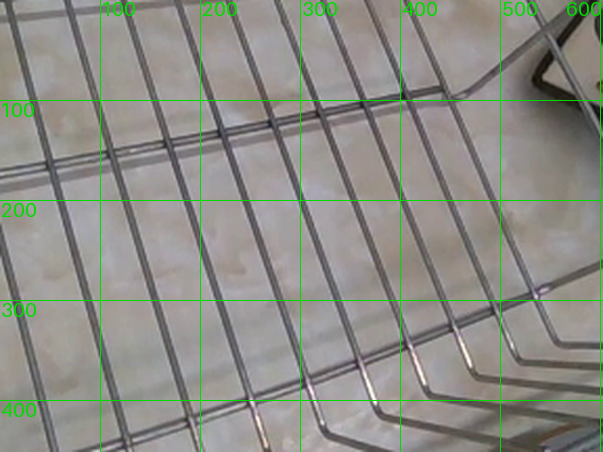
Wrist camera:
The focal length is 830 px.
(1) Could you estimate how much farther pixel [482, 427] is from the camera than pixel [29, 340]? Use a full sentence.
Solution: How much farther pixel [482, 427] is than pixel [29, 340] from the camera: 63 mm.
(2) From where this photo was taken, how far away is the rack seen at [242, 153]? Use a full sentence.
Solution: As far as I can tell, the rack seen at [242, 153] is 390 mm from the camera.
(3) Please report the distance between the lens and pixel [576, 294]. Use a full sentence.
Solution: The estimated depth of pixel [576, 294] from the camera is 439 mm.
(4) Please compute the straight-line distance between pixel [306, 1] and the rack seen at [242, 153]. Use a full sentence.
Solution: From pixel [306, 1] to the rack seen at [242, 153] it is 103 mm.
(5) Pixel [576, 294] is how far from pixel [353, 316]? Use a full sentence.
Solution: The Euclidean distance from pixel [353, 316] to pixel [576, 294] measures 131 mm.
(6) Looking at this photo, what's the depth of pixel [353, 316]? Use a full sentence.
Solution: Pixel [353, 316] appears at a camera distance of 384 mm.
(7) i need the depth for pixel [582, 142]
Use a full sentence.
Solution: In camera coordinates, pixel [582, 142] has a depth of 478 mm.
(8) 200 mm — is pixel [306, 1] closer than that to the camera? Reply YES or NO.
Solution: NO
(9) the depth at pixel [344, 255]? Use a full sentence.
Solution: In this image, the depth of pixel [344, 255] is roughly 393 mm.
